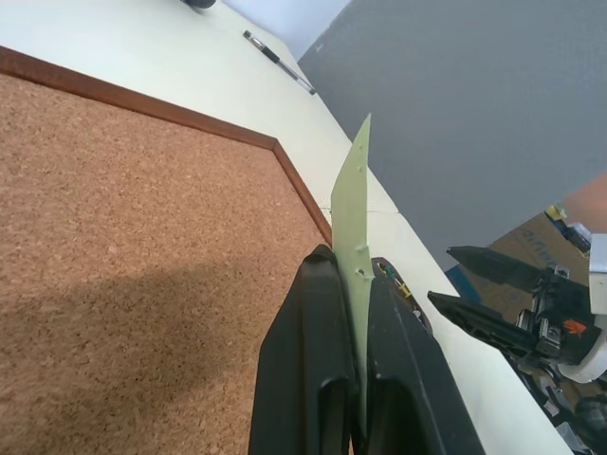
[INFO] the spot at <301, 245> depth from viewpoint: 269 mm.
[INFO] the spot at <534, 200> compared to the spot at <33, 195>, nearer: The spot at <33, 195>.
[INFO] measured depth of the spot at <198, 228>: 200 mm.
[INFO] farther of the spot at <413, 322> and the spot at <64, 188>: The spot at <64, 188>.
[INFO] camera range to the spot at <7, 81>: 166 mm.
